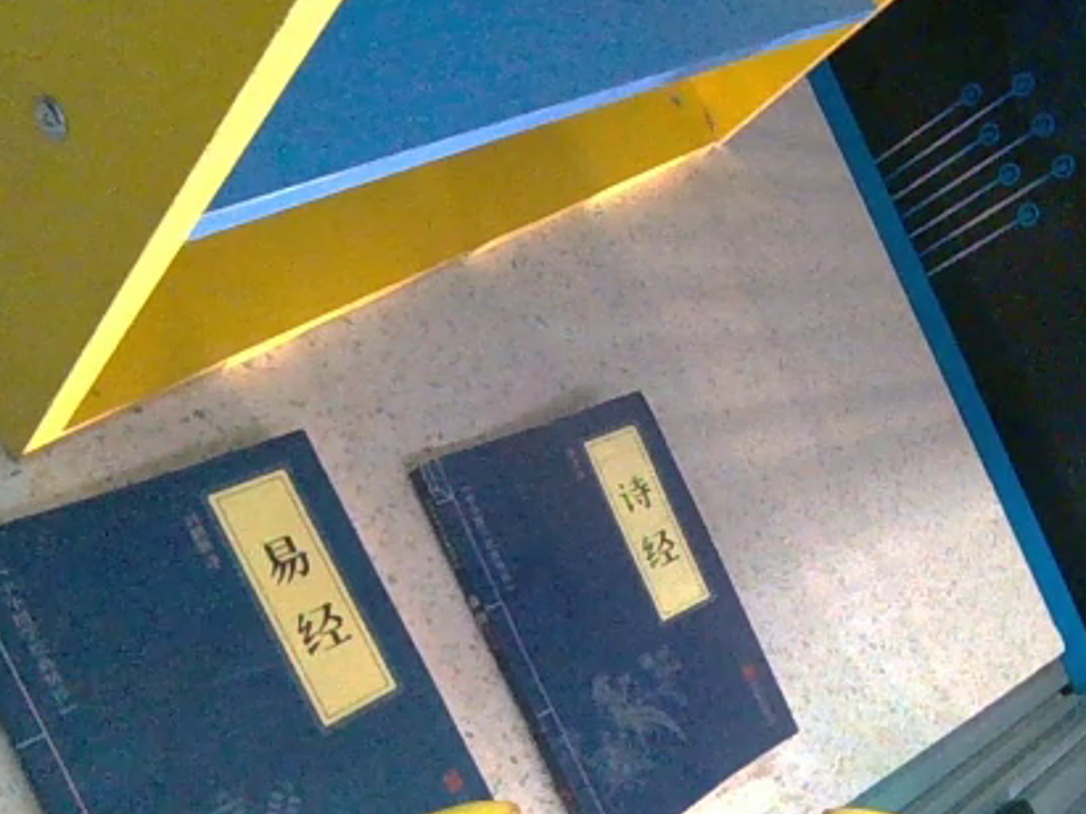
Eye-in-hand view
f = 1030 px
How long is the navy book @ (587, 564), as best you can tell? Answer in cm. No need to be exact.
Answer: 18
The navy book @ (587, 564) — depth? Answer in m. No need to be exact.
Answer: 0.47
